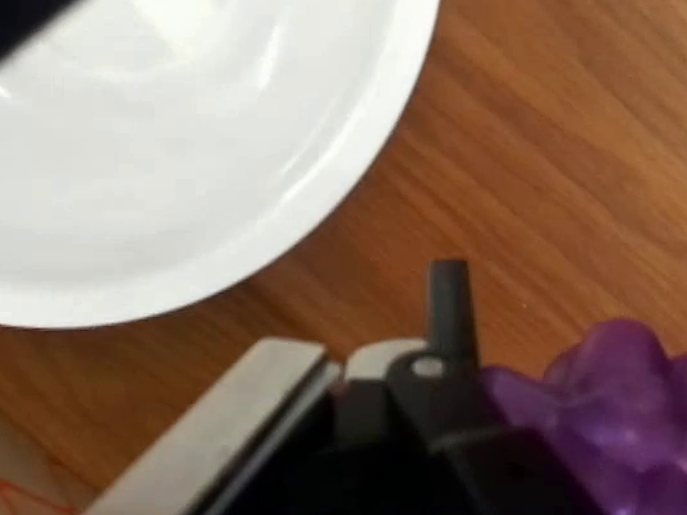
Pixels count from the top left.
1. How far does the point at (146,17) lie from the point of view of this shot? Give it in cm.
Approximately 30.8 centimeters.
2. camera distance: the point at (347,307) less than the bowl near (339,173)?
no
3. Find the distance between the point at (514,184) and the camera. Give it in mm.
It's about 306 millimeters away.
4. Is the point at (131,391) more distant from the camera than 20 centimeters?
yes
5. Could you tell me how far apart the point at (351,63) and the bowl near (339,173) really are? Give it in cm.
That's roughly 3.5 centimeters.
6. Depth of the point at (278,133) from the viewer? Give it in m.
Maybe 0.288 meters.
